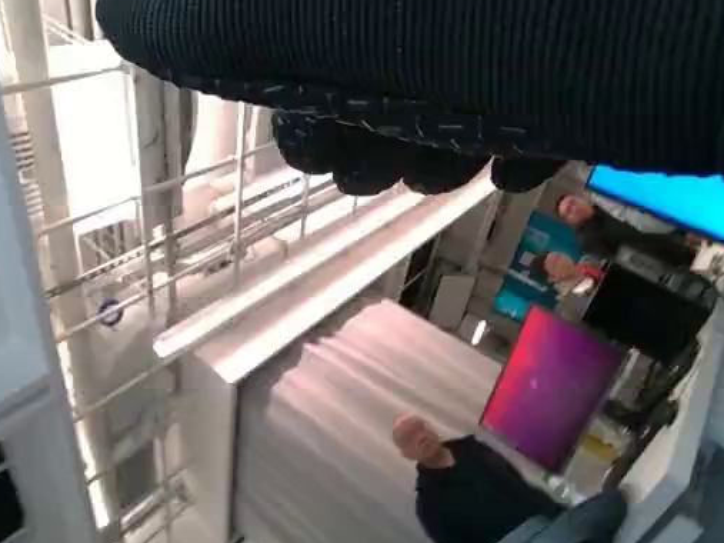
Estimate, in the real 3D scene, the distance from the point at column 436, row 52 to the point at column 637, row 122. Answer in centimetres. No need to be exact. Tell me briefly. 2 centimetres or so.
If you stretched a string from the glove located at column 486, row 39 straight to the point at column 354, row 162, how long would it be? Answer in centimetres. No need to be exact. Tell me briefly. Straight line: 5 centimetres.
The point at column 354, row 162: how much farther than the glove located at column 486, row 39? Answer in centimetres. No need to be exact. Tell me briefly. 5 centimetres behind.
